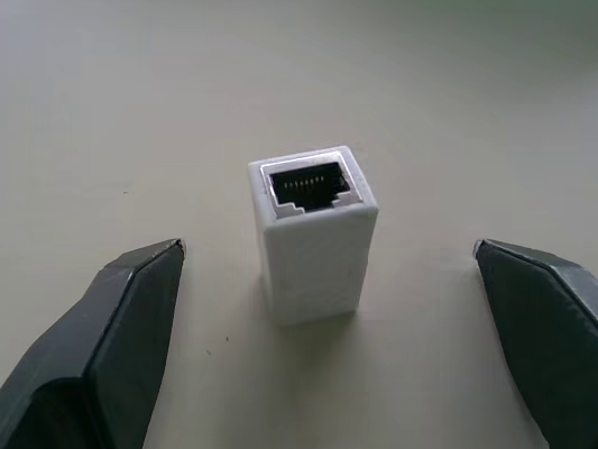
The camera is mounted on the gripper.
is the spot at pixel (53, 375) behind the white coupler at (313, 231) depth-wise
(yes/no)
No.
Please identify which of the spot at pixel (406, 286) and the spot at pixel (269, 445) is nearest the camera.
The spot at pixel (269, 445).
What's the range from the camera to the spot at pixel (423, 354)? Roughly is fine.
95 mm.
